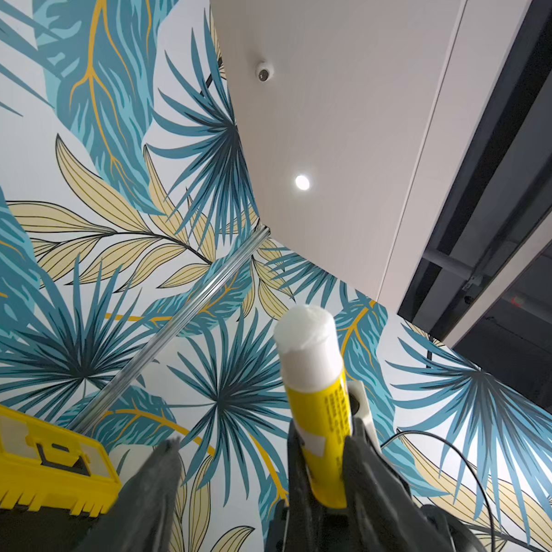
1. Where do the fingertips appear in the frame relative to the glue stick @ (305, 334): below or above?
below
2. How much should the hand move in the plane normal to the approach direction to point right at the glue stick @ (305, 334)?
right 1.5 centimeters; up 2.4 centimeters
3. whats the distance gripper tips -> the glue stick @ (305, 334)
3.6 centimeters
